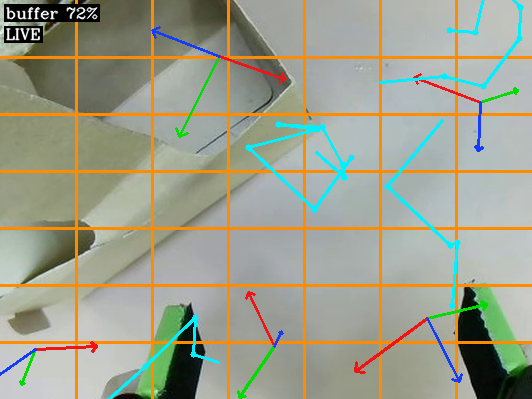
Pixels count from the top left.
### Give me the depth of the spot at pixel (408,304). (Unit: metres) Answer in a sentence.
The camera is 0.224 m from the spot at pixel (408,304).

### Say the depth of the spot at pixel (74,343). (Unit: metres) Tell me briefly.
About 0.267 m from the camera.

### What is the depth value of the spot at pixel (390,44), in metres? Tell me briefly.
Roughly 0.233 m from the viewpoint.

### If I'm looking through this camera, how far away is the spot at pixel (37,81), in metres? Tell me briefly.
Looks like 0.202 m.

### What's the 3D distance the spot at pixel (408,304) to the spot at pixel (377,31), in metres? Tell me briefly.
Around 0.149 m.

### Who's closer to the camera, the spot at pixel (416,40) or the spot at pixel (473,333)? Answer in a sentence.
The spot at pixel (473,333) is closer.

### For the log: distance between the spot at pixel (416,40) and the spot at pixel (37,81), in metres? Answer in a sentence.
My estimate is 0.200 m.

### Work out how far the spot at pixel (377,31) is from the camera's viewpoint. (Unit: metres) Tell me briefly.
0.235 m, roughly.

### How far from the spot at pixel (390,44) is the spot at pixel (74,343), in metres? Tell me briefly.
Roughly 0.265 m in a straight line.

